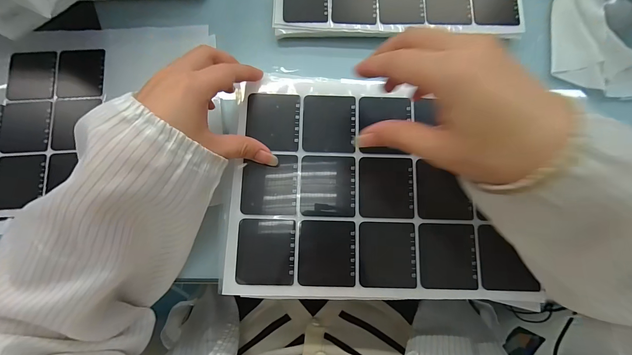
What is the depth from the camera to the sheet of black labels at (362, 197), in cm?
25.5
